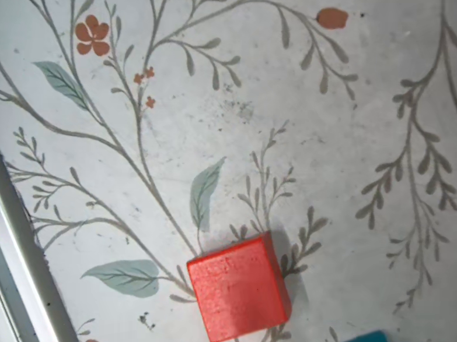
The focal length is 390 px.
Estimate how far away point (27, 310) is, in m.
0.172
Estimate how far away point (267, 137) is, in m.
0.151
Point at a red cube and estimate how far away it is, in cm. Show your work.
Pixel: (237, 277)
Edges: (197, 301), (282, 275)
Span in pixels = sqrt((282 - 197)**2 + (301 - 275)**2) = 89 px
Physical span ~ 3.2 cm
Depth = focal length * physical span / span in pixels = 390 * 3.2 / 89 = 14.0 cm
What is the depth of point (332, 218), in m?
0.148
